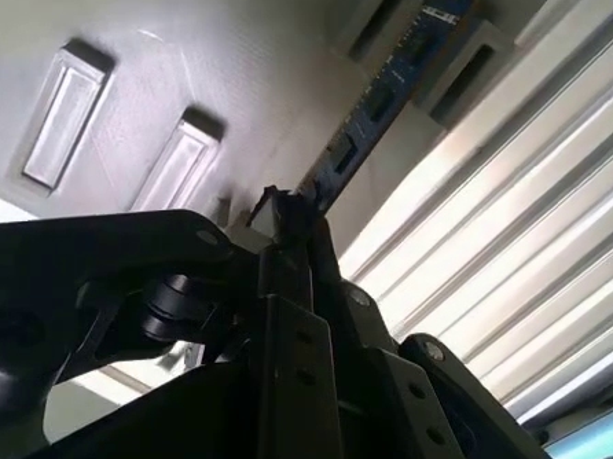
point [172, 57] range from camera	19.7 cm
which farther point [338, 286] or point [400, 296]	point [400, 296]
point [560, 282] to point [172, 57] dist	20.3 cm
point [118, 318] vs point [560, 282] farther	point [560, 282]
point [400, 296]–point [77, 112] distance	16.4 cm
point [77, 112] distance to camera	19.9 cm
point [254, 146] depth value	21.5 cm
